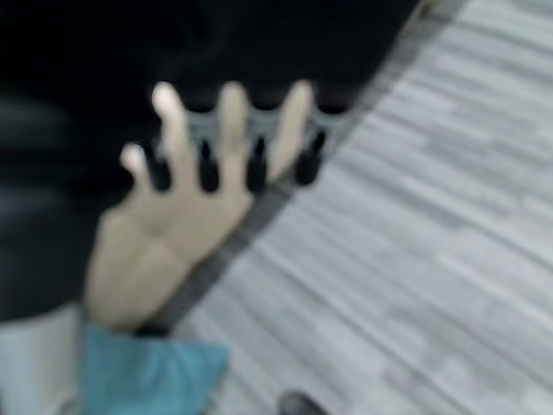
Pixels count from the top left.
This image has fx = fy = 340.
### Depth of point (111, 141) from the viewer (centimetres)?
6.9 cm

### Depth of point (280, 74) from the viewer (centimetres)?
8.3 cm

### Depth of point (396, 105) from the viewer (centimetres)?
88.2 cm

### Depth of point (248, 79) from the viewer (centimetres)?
8.2 cm

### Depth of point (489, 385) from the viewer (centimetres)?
55.3 cm

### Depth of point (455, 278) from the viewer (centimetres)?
64.6 cm

